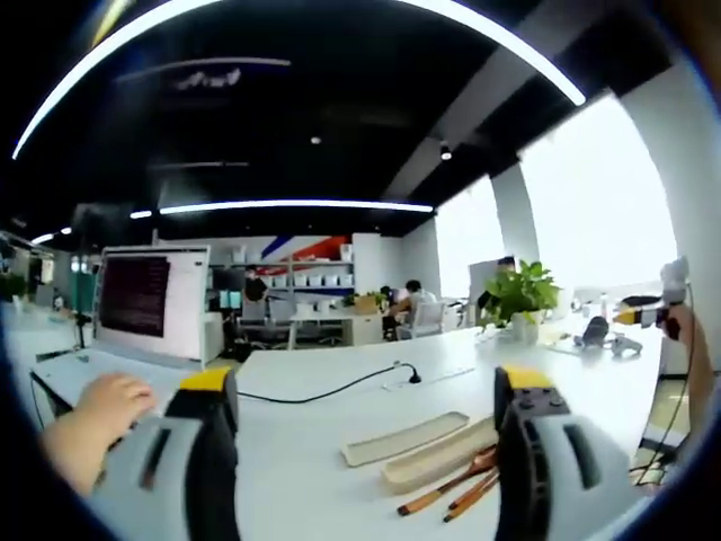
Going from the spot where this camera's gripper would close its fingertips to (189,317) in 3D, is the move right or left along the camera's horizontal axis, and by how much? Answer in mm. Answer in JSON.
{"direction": "left", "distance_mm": 324}

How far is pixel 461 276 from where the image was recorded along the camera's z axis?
3764mm

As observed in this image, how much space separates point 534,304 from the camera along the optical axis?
84.1 centimetres

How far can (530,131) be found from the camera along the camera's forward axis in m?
2.030

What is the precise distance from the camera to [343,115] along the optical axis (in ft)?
7.209

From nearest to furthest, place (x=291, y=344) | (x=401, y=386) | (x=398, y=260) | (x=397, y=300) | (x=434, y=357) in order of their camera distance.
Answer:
(x=401, y=386) → (x=434, y=357) → (x=291, y=344) → (x=397, y=300) → (x=398, y=260)

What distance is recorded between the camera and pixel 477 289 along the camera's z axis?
285.4cm

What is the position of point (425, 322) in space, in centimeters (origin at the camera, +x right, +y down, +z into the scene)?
(69.1, 66.7, 272.8)

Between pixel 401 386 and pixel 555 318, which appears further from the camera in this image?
pixel 555 318

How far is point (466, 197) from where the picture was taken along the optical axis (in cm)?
355.8

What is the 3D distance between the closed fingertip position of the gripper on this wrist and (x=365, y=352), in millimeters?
937

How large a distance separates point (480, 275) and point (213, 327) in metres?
3.925

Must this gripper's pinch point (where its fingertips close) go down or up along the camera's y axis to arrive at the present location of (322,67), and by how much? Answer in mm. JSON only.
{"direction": "up", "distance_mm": 1824}

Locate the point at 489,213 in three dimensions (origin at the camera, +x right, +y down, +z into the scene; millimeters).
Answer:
(1770, -781, 3051)

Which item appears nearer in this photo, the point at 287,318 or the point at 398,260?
the point at 287,318

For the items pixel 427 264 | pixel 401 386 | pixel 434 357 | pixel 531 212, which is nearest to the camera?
pixel 401 386

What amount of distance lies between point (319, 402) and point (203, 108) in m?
2.649

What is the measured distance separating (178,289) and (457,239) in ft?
13.224

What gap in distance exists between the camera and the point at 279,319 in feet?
12.880

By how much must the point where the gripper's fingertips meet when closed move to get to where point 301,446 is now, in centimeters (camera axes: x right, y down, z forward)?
(-10.7, 24.7, 17.3)

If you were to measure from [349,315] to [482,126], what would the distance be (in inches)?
111.71

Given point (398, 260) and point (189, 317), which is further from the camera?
point (398, 260)

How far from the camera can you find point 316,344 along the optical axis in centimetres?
406.4

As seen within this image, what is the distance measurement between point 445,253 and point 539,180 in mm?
2263

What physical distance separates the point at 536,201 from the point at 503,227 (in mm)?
633

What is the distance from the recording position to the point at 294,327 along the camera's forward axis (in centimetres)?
298.6

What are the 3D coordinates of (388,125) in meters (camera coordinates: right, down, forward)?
(0.240, -1.667, 2.420)
